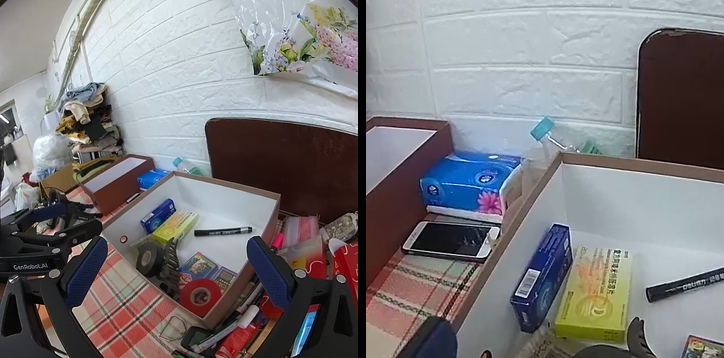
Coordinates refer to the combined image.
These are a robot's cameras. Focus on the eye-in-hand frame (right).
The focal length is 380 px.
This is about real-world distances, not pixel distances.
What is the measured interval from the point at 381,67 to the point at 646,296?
0.533 m

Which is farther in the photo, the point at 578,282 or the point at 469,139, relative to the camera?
the point at 469,139

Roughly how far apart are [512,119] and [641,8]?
0.235m

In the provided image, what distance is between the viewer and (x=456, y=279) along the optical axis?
440mm

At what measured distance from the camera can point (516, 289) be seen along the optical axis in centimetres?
34.4

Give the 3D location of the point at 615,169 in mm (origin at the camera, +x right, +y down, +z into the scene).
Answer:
(75, -11, 398)

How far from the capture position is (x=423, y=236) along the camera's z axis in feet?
1.650

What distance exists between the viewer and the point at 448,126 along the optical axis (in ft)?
1.878

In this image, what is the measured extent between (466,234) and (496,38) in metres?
0.261

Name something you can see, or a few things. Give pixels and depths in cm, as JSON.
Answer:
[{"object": "black marker", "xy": [703, 280], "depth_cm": 36.9}, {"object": "yellow carton", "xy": [596, 294], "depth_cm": 35.2}, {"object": "blue carton", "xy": [544, 279], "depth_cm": 35.5}, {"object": "phone", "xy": [451, 240], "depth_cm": 49.1}]

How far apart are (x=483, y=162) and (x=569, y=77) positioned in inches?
6.85

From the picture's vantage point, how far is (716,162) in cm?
42.6

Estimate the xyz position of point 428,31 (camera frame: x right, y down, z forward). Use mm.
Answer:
(-176, -213, 504)

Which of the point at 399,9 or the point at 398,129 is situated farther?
the point at 398,129

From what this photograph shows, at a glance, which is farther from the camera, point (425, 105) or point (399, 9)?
point (425, 105)

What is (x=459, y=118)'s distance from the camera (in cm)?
56.6

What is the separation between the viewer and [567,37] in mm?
436

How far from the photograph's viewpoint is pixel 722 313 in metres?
0.338
